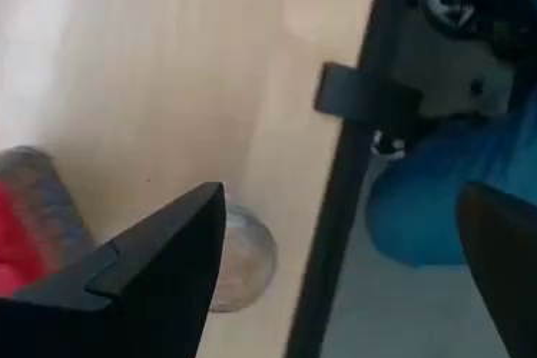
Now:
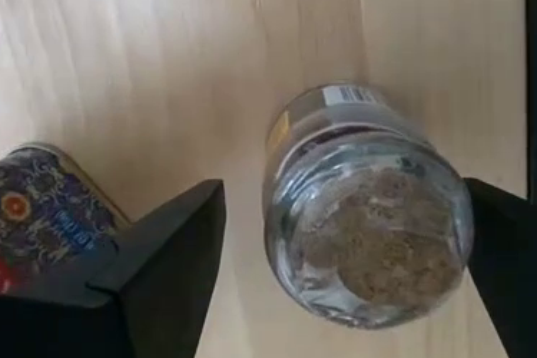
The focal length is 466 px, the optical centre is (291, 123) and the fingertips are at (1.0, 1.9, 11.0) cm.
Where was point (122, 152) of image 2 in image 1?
[93, 167]
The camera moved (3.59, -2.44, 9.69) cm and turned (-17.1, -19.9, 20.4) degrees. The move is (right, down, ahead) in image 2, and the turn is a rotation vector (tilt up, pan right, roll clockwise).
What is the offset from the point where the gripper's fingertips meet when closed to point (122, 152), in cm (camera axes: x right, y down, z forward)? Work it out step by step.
In image 1: (93, 167)
Lens distortion: small
Corrected for the turn = (93, 167) rotated by (17.1, 19.9, -20.4) degrees = (265, 64)
Shift in x = 265 - 122 = 143 px
Pixels from centre = 265 - 291 = -26 px
Depth = (focal length × move right - pixels from centre × move ahead) / shift = (466 × 3.59 - (-26) × 9.69) / 143 = (1672.94 - (-251.94)) / 143 = 1924.88 / 143 = 13.5 cm
Right of the camera = (x - centre x) × depth / focal length = (122 - 291) × 13.5 / 466 = -4.9 cm
Down from the camera = (y - centre y) × depth / focal length = (152 - 123) × 13.5 / 466 = 0.8 cm
From the fingertips = (right, down, depth) - fingertips = (-4.9, 0.8, 13.5) - (1.0, 1.9, 11.0) = (-5.9, -1.1, 2.5) cm
Would closing now pinch that exact spot? no
